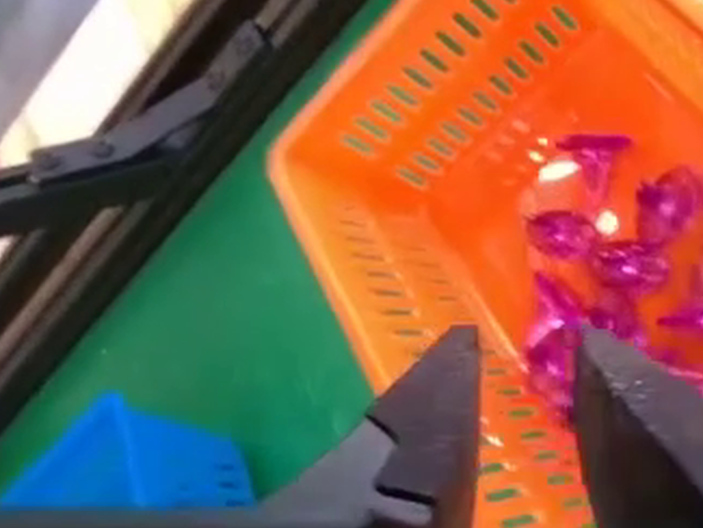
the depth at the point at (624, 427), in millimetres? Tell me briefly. The camera is separated from the point at (624, 427) by 76 millimetres.
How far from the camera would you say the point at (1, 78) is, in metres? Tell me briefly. Measured from the camera, the point at (1, 78) is 2.72 metres away.
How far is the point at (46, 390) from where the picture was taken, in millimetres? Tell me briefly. Relative to the camera, the point at (46, 390) sits at a depth of 399 millimetres.
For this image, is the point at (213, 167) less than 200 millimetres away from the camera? No.
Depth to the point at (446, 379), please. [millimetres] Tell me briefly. Measured from the camera, the point at (446, 379) is 84 millimetres away.
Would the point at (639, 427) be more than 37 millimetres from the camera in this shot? Yes.
